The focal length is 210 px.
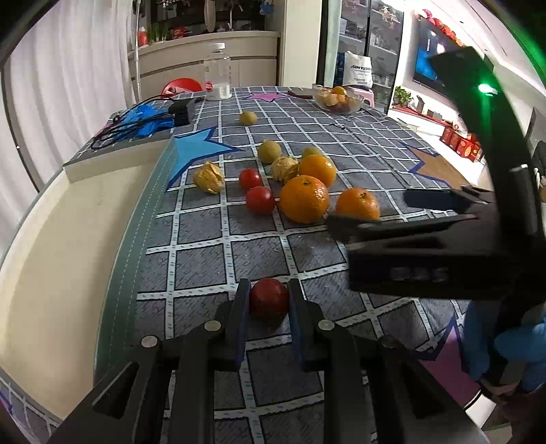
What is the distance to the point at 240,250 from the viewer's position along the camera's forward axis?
150mm

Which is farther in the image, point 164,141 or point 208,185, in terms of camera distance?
point 164,141

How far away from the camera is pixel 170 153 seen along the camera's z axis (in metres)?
0.203

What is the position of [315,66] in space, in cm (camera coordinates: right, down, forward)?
(35.5, -124.3, 116.9)

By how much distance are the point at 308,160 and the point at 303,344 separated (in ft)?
0.526

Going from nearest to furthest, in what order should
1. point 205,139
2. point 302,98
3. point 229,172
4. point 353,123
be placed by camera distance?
point 229,172, point 205,139, point 353,123, point 302,98

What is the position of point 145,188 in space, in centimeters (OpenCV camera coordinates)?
(-9.7, -3.6, 14.4)

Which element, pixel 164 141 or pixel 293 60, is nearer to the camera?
pixel 164 141

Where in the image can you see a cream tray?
[51, 260]

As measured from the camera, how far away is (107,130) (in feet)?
1.142

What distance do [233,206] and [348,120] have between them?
34.1 cm

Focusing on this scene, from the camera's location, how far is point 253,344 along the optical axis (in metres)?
0.106

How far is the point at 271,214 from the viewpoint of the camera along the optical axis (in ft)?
0.576

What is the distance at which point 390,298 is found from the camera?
125 millimetres

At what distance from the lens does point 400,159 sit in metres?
0.269

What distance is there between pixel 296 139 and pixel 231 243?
200mm

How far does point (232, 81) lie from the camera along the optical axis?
4.140 feet

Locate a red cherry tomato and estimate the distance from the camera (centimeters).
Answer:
[268,296], 10.7 centimeters

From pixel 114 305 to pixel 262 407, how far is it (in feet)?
0.322
